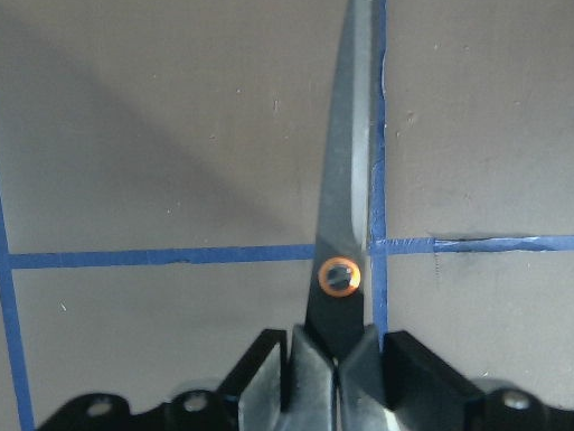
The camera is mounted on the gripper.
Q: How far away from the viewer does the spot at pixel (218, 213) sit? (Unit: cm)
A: about 33 centimeters
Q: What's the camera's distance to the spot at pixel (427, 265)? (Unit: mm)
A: about 332 millimeters
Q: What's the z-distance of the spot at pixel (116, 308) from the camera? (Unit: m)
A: about 0.34 meters
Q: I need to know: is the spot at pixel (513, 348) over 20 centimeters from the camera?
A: yep
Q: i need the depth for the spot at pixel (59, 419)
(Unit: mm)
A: about 97 millimeters
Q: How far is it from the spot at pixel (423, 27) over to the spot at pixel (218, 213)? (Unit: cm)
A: about 16 centimeters
